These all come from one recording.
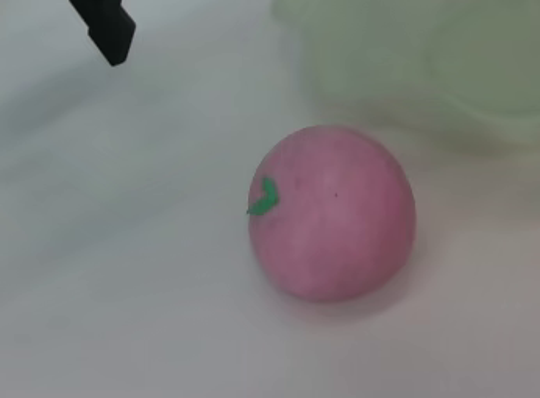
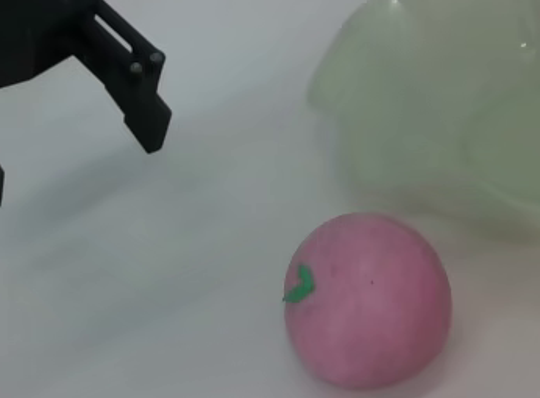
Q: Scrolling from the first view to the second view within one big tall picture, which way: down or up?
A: up
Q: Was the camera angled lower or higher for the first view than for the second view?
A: lower
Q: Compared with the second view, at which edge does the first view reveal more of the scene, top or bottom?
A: bottom
